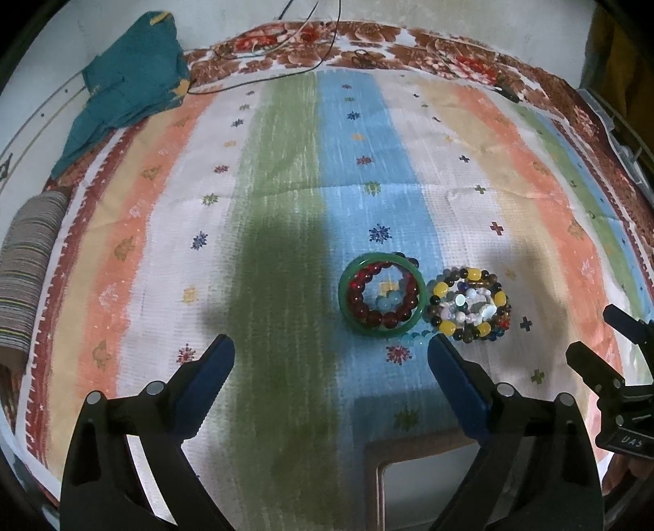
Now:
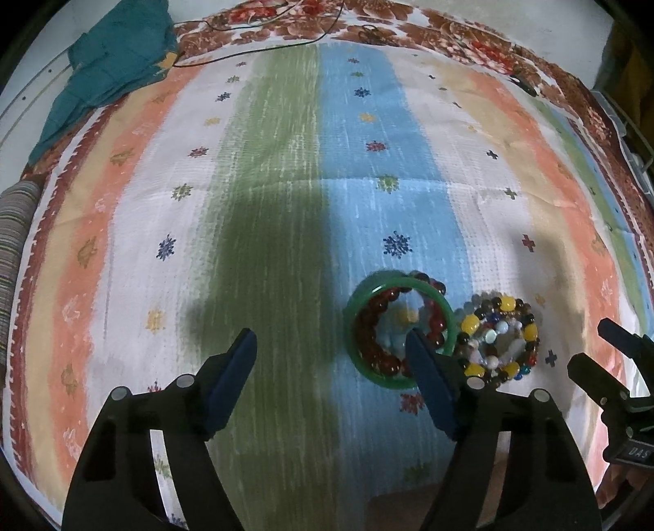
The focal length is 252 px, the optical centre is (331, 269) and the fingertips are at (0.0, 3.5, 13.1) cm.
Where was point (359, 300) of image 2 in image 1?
[349, 273]
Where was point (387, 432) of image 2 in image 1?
[377, 379]
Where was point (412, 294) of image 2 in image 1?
[392, 269]
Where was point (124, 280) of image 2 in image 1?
[163, 267]
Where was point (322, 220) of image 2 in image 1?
[321, 219]
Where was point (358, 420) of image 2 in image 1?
[352, 367]
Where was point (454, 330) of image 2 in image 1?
[426, 293]
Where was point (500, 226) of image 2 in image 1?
[469, 216]
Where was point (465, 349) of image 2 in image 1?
[437, 308]
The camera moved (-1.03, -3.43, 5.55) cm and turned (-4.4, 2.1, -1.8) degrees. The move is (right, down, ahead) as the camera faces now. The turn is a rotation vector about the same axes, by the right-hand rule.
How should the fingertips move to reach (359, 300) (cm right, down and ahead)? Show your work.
Same point in image 1: (349, 273)
Lens distortion: small
Without the rotation = (349, 273) rotated by (4.4, -2.1, 1.8) degrees = (340, 254)
Shift in y = 254 - 300 = -46 px
Pixels from centre = 254 - 269 = -15 px
Depth = (focal length * move down - pixels from centre * move ahead) / shift = (252 * (-3.43) - (-15) * 5.55) / (-46) = (-864.36 - (-83.25)) / (-46) = -781.11 / (-46) = 17.0 cm
Right of the camera = (x - centre x) * depth / focal length = (359 - 331) * 17.0 / 252 = 1.9 cm
Down from the camera = (y - centre y) * depth / focal length = (300 - 269) * 17.0 / 252 = 2.1 cm
From the fingertips = (right, down, depth) - fingertips = (1.9, 2.1, 17.0) - (0.0, 3.5, 13.1) = (1.9, -1.4, 3.9) cm
Between the fingers? no
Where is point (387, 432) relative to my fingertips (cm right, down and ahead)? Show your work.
Same point in image 1: (377, 379)
Lens distortion: too large to triangulate
Depth ~ 13.9 cm
Right of the camera ~ 3.7 cm
Down from the camera ~ 10.8 cm
From the fingertips = (right, down, depth) - fingertips = (3.7, 10.8, 13.9) - (0.0, 3.5, 13.1) = (3.7, 7.3, 0.8) cm
Between the fingers? no
